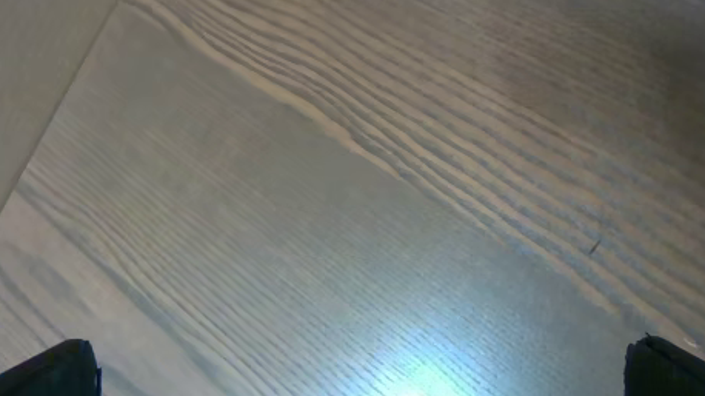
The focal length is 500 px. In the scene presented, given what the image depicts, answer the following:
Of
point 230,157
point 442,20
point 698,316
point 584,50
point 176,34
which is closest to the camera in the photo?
point 698,316

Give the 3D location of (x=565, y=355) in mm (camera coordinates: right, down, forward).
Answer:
(126, 93, 291)

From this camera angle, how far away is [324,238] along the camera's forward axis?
350 mm

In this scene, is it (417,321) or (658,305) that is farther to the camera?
(417,321)

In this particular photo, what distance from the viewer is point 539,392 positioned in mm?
294

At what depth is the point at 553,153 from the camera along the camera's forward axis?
11.88 inches

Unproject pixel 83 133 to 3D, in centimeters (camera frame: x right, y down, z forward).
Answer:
(-22.7, -5.5, 43.2)

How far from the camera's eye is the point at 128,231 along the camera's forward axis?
0.41 m

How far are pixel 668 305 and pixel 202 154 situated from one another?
12.99 inches

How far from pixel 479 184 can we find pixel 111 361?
0.32m

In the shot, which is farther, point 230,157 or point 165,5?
point 165,5

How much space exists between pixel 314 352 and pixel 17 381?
11.06 inches

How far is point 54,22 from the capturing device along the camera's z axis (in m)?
0.41

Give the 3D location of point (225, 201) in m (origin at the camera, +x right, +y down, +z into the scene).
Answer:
(-0.094, 0.002, 0.379)

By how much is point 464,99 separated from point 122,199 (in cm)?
28.1

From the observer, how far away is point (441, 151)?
0.33m

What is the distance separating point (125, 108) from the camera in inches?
16.52

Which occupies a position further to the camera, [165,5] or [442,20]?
[165,5]

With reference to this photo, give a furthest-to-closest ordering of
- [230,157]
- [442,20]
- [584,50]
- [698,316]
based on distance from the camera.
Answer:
[230,157] → [442,20] → [584,50] → [698,316]

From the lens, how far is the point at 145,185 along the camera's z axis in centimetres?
40.6

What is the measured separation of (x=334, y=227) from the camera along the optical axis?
34.7 cm

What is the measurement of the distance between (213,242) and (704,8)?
14.06 inches

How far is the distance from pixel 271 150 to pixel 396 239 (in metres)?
0.11
